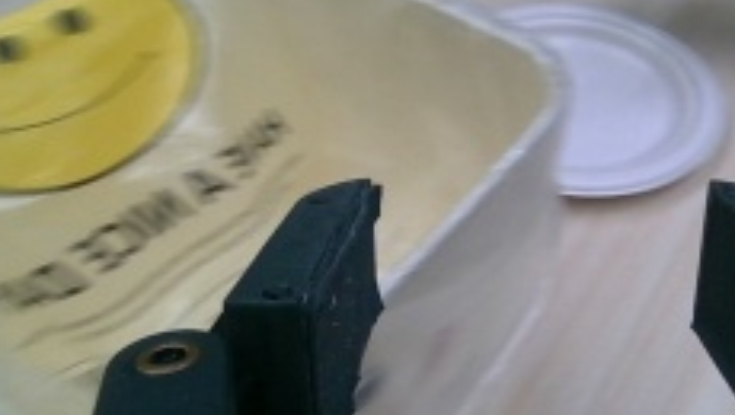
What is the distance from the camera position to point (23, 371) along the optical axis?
310 millimetres

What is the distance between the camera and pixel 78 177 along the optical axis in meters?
0.32

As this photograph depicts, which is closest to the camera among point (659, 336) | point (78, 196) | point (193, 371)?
point (193, 371)

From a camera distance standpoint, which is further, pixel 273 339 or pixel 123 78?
pixel 123 78

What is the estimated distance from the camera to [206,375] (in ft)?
0.23

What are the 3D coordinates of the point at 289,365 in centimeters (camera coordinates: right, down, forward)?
(-0.8, 1.7, 7.7)

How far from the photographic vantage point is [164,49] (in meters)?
0.32

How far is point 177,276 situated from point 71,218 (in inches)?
1.98

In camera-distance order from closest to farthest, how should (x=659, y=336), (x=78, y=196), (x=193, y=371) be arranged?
(x=193, y=371) → (x=659, y=336) → (x=78, y=196)

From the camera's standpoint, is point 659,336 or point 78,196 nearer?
point 659,336

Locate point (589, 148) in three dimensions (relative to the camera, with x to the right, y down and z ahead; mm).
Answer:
(125, -33, 376)

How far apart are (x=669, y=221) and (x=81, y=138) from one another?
27.6 centimetres

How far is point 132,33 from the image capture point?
314 millimetres

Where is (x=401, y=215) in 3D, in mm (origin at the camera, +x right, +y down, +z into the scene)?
(16, 4, 321)

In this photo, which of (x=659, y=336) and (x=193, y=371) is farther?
(x=659, y=336)

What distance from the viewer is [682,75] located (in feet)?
1.33

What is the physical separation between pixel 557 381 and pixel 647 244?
91mm

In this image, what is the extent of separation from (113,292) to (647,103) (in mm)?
304

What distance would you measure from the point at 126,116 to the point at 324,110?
0.09 metres

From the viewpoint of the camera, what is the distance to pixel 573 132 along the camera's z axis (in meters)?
0.39

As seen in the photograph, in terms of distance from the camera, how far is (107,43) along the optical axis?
310 mm

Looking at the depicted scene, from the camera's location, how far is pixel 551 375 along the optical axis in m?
0.29

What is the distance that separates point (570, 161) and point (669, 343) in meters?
0.12
